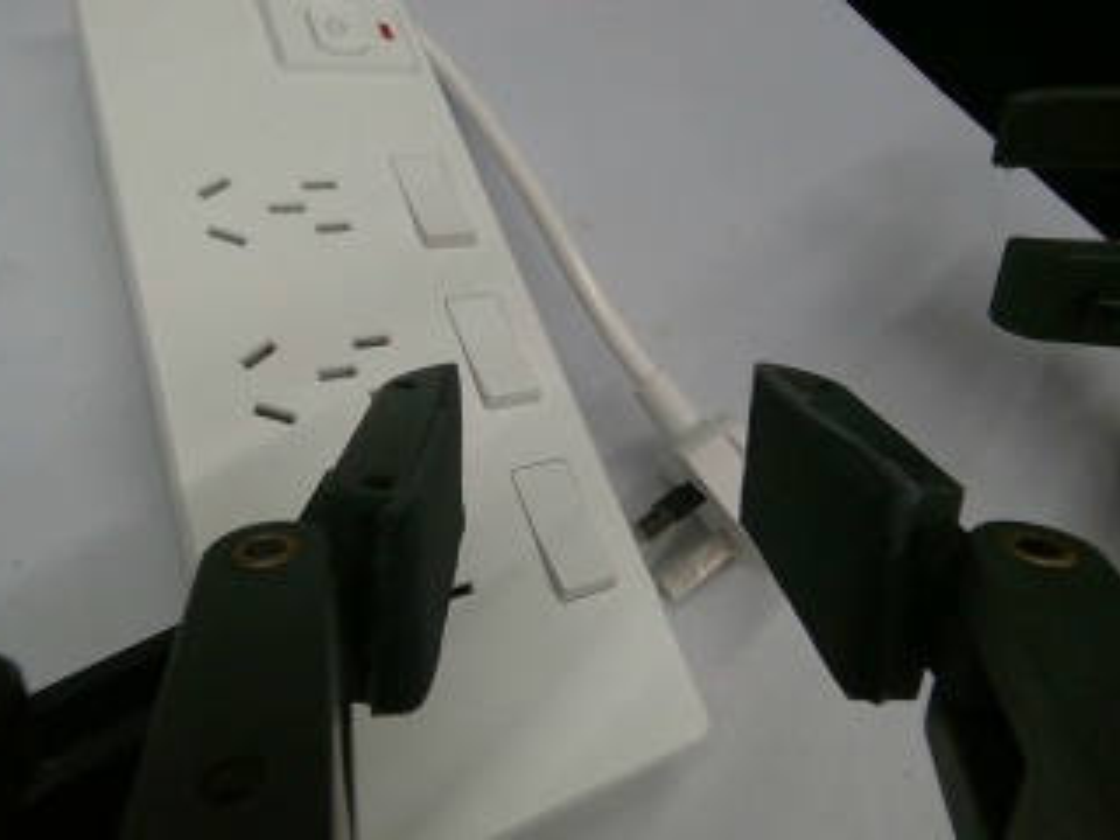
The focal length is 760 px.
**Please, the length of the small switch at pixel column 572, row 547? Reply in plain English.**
Roughly 1 inch.

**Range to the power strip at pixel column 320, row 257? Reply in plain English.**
7 inches or so.

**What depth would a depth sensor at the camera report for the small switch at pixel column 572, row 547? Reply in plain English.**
It's 6 inches away.

